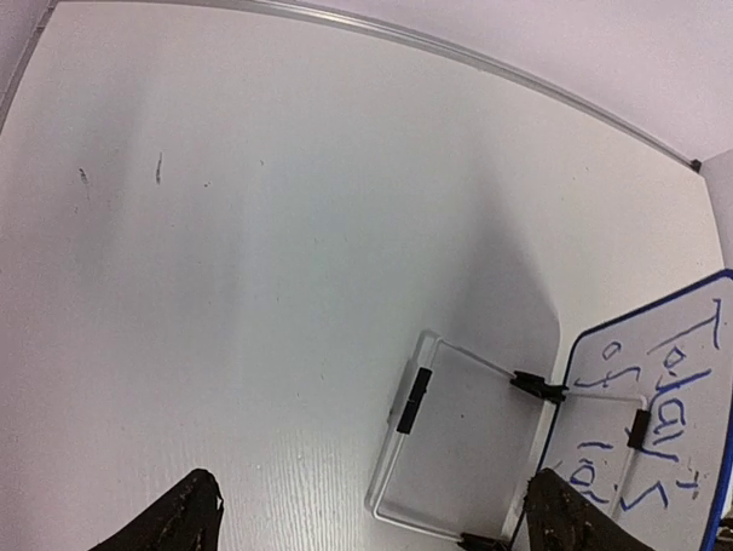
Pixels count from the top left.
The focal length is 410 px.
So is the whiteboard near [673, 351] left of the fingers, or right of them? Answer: right
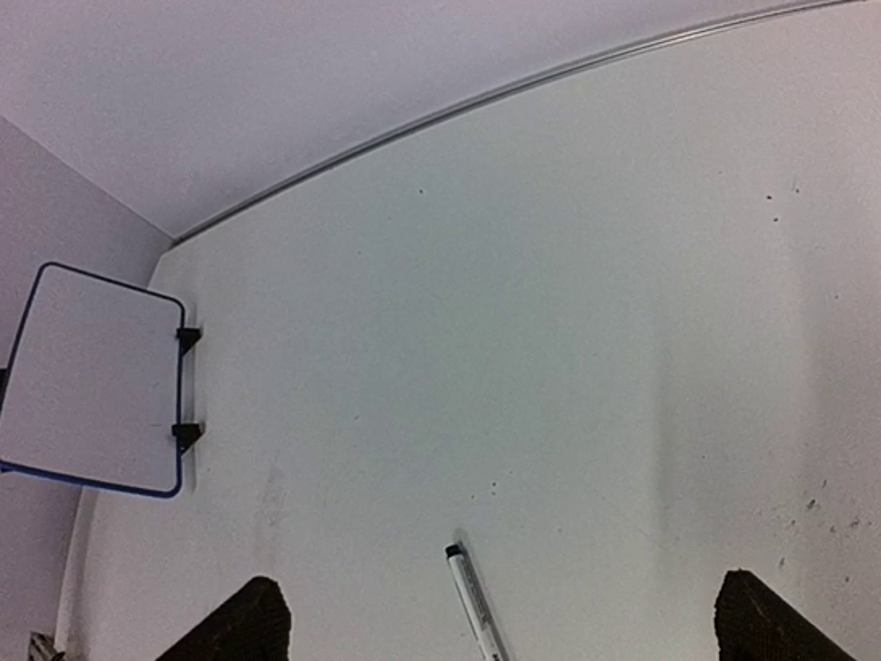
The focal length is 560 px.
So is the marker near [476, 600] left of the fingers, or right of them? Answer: left
